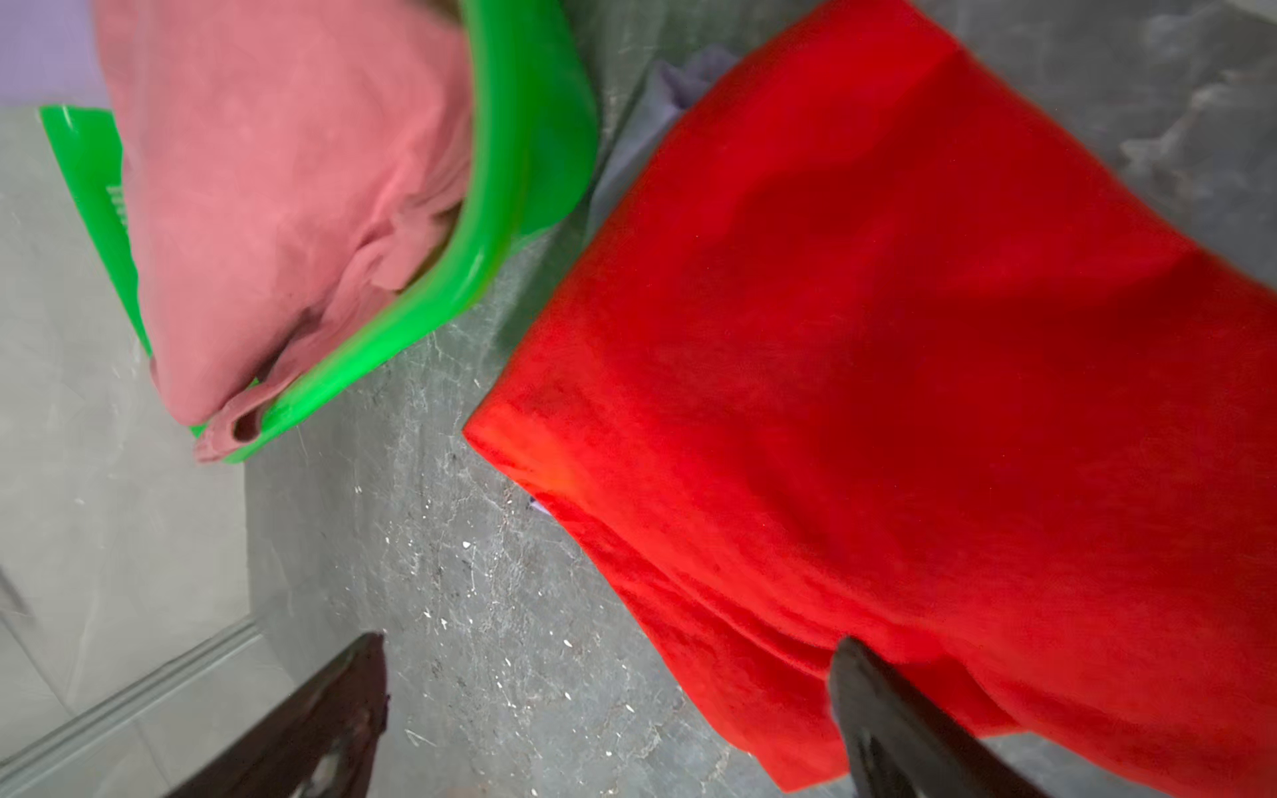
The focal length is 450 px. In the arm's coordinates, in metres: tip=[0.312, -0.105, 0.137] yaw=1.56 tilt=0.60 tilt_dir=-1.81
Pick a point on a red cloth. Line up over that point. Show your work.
Red cloth: at (884, 397)
Going straight down, the gripper lands at: (719, 505)
Gap right in the picture ≈ 0.040 m
Gap up in the picture ≈ 0.038 m
Picture right, in the arm's axes = (cos(yaw), sin(yaw)) = (cos(1.56), sin(1.56)) = (0.011, 1.000)
Picture up, in the arm's axes = (-sin(yaw), cos(yaw)) = (-1.000, 0.011)
Move = gap right × picture right + gap up × picture up = 0.040 × (0.011, 1.000) + 0.038 × (-1.000, 0.011) = (-0.038, 0.040) m
New position = tip + move = (0.312, -0.105) + (-0.038, 0.040) = (0.274, -0.065) m
Distance to move = √((-0.038)² + 0.040²) = 0.055 m
Lined up to begin with (within 0.02 m)? 0.055 ≥ 0.02, so no
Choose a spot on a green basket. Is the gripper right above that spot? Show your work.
Green basket: at (512, 81)
Going straight down, the gripper lands at: (719, 505)
Gap right in the picture ≈ -0.050 m
Gap up in the picture ≈ 0.111 m
Picture right, in the arm's axes = (cos(yaw), sin(yaw)) = (cos(1.56), sin(1.56)) = (0.011, 1.000)
Picture up, in the arm's axes = (-sin(yaw), cos(yaw)) = (-1.000, 0.011)
Move = gap right × picture right + gap up × picture up = -0.050 × (0.011, 1.000) + 0.111 × (-1.000, 0.011) = (-0.112, -0.049) m
New position = tip + move = (0.312, -0.105) + (-0.112, -0.049) = (0.200, -0.154) m
Distance to move = √((-0.112)² + (-0.049)²) = 0.122 m
Lined up (within 0.02 m)? 0.122 ≥ 0.02, so no
